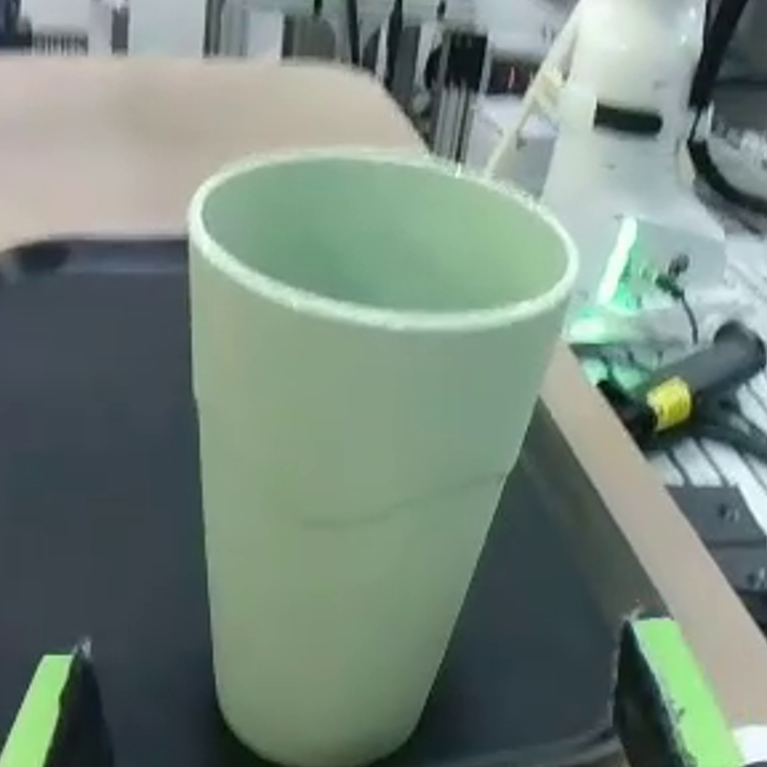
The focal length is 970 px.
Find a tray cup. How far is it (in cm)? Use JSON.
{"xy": [326, 563], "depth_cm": 20.8}
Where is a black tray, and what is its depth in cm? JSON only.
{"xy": [49, 515], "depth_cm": 34.9}
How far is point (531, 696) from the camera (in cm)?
29.9
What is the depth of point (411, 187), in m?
0.25
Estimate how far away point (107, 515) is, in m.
0.35
